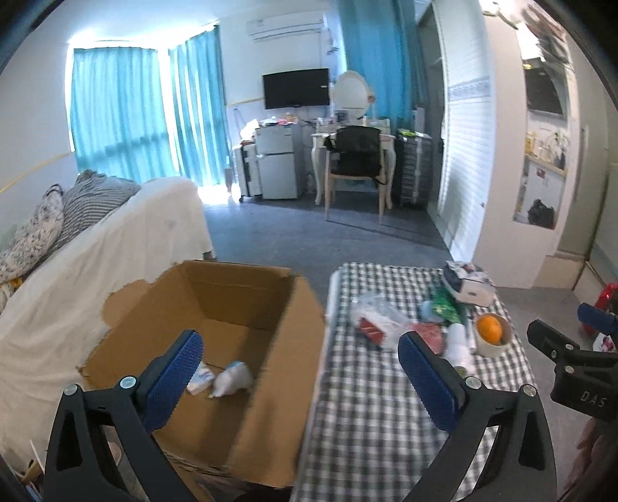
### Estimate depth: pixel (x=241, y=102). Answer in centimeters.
227.9 centimeters

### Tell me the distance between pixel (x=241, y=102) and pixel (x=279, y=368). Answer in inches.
116.3 inches

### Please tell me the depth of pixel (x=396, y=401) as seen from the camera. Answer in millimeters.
258 millimeters

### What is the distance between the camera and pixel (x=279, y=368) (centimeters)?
23.0 centimeters

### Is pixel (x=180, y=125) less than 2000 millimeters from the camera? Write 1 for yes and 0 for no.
0

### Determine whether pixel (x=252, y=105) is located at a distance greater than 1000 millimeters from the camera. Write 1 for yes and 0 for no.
1

